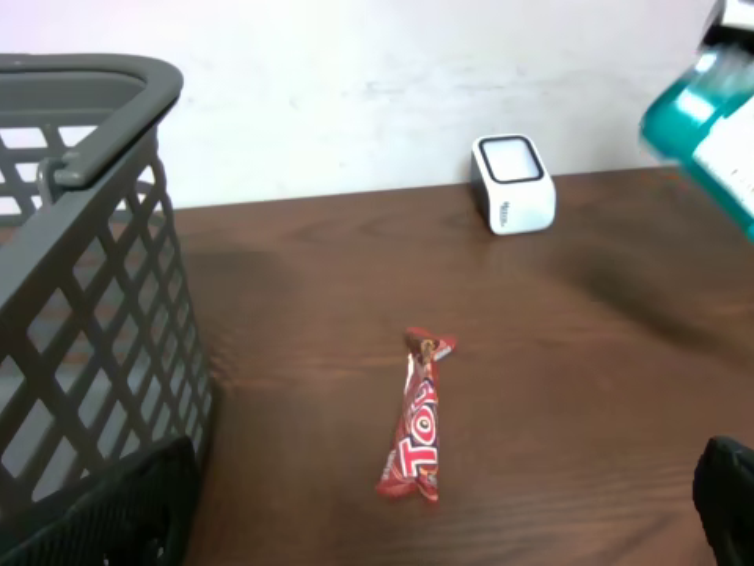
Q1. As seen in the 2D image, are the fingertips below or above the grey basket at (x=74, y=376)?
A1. The fingertips appear below the grey basket at (x=74, y=376) in the 2D image.

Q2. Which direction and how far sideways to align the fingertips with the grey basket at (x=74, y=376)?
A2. The side offset from the fingertips to the grey basket works out to 16.0 centimetres left.

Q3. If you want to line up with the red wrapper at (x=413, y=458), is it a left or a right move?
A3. With the gripper as reference, the red wrapper at (x=413, y=458) sits to the left.

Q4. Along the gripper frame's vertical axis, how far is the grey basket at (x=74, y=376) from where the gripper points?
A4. The up/down move of the end effector in its own frame that lines it up with the grey basket at (x=74, y=376) is 6.0 centimetres down.

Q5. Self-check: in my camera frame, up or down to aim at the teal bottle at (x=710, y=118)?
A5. In the gripper's camera frame, the direction toward the teal bottle is up.

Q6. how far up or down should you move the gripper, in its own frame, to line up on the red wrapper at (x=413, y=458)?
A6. The up/down move of the end effector in its own frame that lines it up with the red wrapper at (x=413, y=458) is 21.2 centimetres down.

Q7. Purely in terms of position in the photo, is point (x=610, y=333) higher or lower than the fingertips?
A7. Point (x=610, y=333) is higher in the photo.

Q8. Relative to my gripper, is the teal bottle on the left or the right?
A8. To bring the tool in line with the teal bottle, nudge it right.

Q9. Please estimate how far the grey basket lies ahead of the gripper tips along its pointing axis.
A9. The along-axis distance from the fingertips to the grey basket works out to 10.8 centimetres.

